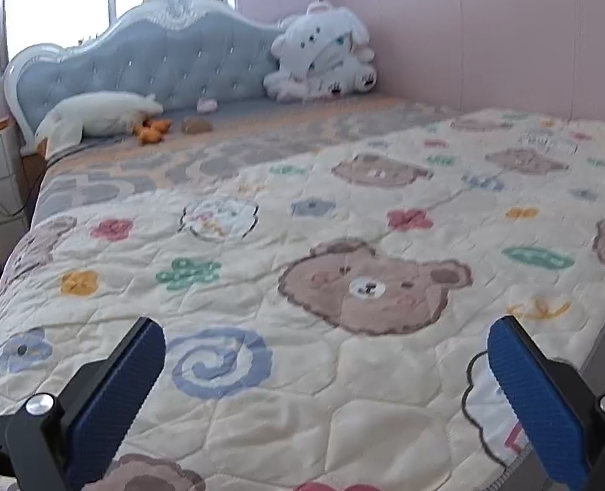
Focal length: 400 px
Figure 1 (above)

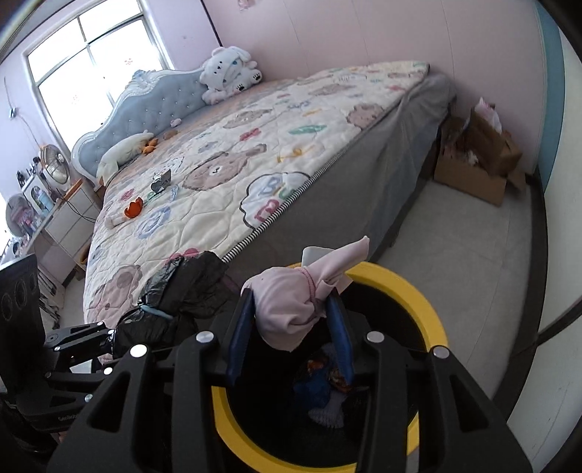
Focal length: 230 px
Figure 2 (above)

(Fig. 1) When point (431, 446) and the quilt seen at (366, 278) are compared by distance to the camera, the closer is point (431, 446).
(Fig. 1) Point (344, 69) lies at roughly 2.2 m from the camera.
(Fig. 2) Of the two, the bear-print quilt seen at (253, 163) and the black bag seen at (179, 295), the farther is the bear-print quilt.
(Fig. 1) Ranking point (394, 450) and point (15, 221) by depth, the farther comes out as point (15, 221).
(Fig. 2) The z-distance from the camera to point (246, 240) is 0.3 m.
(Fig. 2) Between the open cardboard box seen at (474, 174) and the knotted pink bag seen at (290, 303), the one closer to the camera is the knotted pink bag.
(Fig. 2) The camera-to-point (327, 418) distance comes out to 0.3 m.
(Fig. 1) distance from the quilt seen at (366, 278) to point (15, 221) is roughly 1.8 m
